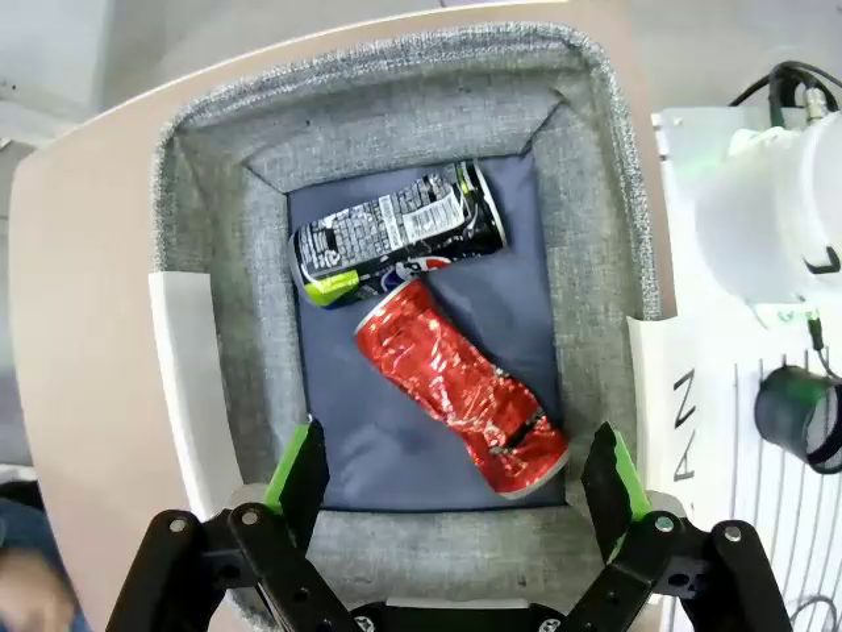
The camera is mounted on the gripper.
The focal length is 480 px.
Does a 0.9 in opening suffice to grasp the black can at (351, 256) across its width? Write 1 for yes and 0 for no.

0

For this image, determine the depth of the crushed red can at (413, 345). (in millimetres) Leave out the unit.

246

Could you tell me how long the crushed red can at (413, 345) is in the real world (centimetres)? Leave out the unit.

12.7

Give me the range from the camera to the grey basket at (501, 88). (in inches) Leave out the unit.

9.0

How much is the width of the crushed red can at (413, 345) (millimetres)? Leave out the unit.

42

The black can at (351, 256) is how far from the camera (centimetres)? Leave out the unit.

24.7

